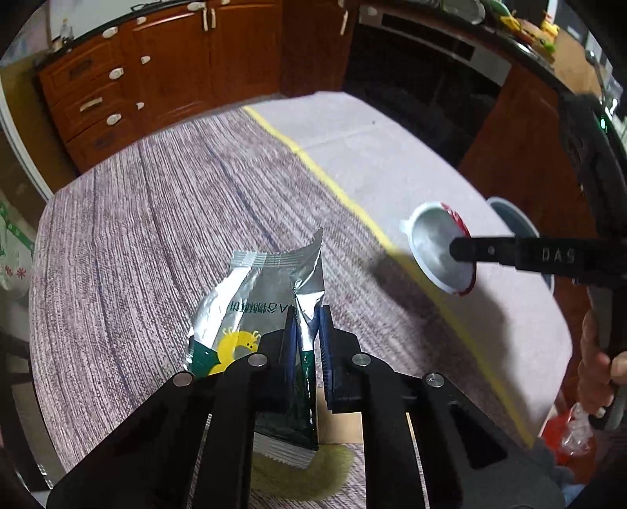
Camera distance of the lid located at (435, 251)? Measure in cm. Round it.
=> Roughly 17 cm.
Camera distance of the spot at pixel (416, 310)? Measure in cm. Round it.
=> Roughly 18 cm.
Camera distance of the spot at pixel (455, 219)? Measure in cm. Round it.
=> Roughly 16 cm.
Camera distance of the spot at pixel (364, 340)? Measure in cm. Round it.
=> Roughly 16 cm.
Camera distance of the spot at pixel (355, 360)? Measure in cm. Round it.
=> Roughly 8 cm.
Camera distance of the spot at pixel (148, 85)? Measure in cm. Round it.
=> Roughly 73 cm.
